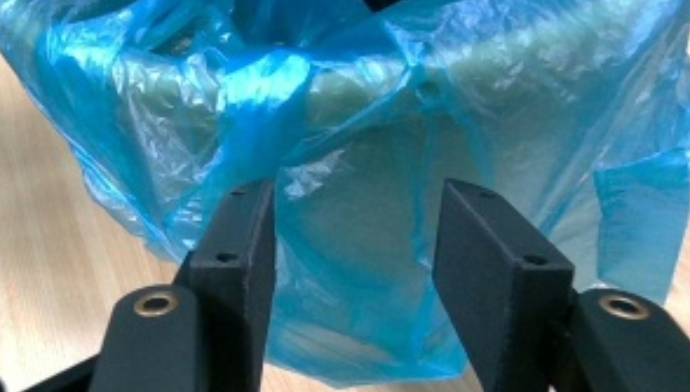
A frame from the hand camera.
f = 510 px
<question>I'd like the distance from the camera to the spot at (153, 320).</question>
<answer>Estimated at 64 millimetres.</answer>
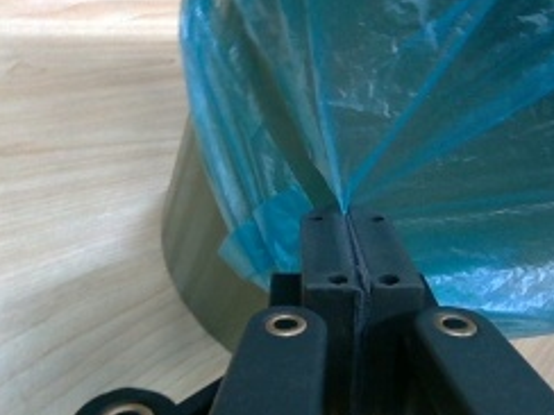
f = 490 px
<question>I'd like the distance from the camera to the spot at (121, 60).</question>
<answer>Estimated at 335 millimetres.</answer>
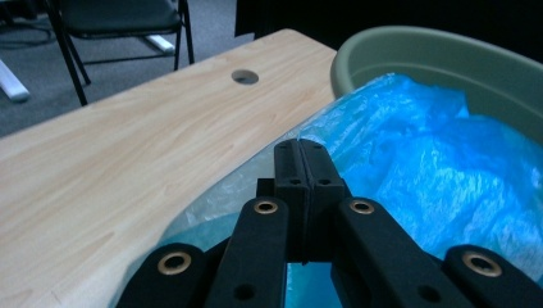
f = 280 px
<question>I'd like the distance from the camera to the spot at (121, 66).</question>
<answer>Estimated at 1492 millimetres.</answer>
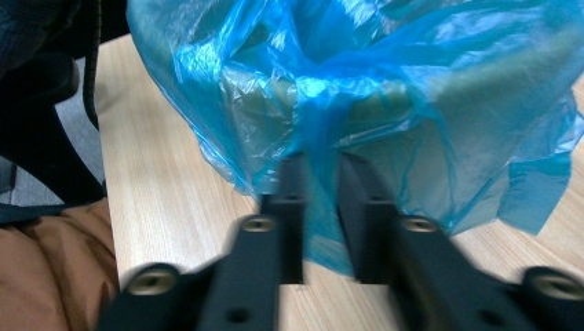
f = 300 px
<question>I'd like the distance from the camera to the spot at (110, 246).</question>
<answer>Estimated at 326 millimetres.</answer>
